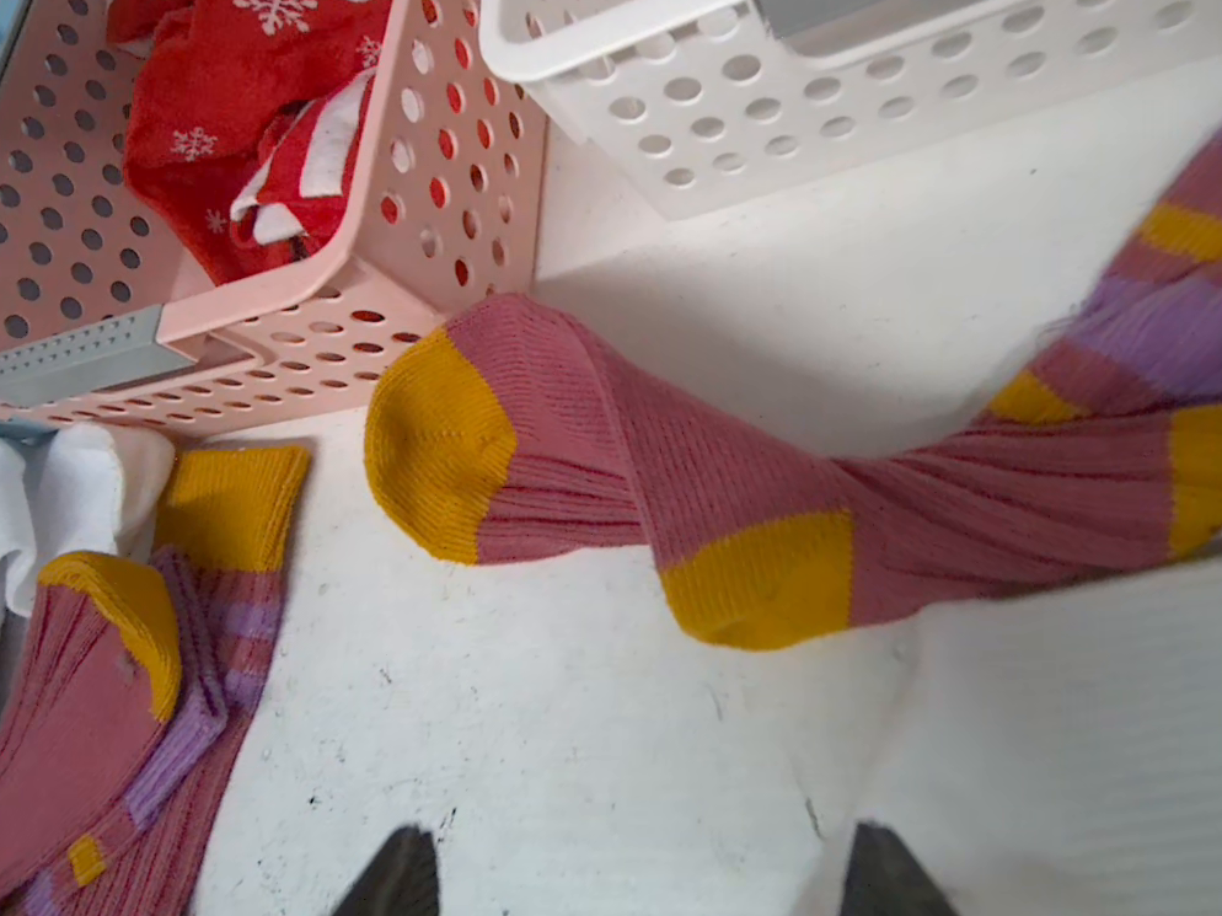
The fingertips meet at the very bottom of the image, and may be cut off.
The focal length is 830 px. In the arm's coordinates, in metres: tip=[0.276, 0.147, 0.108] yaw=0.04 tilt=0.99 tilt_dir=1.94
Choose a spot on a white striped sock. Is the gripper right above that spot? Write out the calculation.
White striped sock: at (1146, 765)
Going straight down, the gripper lands at: (844, 849)
Gap right in the picture ≈ 0.060 m
Gap up in the picture ≈ 0.015 m
Picture right, in the arm's axes = (cos(yaw), sin(yaw)) = (cos(0.04), sin(0.04)) = (0.999, 0.040)
Picture up, in the arm's axes = (-sin(yaw), cos(yaw)) = (-0.040, 0.999)
Move = gap right × picture right + gap up × picture up = 0.060 × (0.999, 0.040) + 0.015 × (-0.040, 0.999) = (0.059, 0.017) m
Goal = tip + move = (0.276, 0.147) + (0.059, 0.017) = (0.335, 0.164) m
Distance to move = √(0.059² + 0.017²) = 0.061 m
Lined up (within 0.02 m)? 0.061 ≥ 0.02, so no
